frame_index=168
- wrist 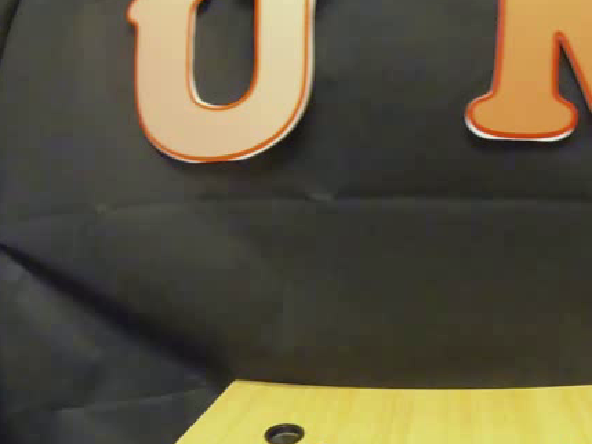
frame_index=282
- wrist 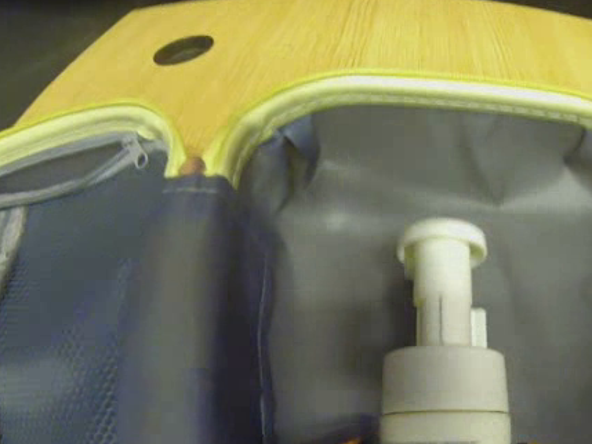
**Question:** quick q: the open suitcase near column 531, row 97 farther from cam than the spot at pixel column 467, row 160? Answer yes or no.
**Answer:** No

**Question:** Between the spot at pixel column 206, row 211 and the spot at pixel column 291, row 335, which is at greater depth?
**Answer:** The spot at pixel column 291, row 335 is deeper.

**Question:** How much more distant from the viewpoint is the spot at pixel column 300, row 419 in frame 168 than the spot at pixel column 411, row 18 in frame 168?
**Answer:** Depth difference is 10.2 cm.

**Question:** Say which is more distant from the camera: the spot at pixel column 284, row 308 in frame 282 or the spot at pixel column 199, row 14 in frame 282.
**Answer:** The spot at pixel column 199, row 14 in frame 282 is the more distant one.

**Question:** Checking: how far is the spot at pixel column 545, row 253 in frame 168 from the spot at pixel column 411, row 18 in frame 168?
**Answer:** Just about 35.0 cm.

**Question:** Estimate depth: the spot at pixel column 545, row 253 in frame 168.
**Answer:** Depth: 44.9 cm.

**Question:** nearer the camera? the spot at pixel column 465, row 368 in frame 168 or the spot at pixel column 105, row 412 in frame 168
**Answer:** The spot at pixel column 465, row 368 in frame 168.

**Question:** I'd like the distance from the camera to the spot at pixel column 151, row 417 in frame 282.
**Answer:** Approximately 11.2 cm.

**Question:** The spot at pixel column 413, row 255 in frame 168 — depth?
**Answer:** I'd estimate 49.4 cm.

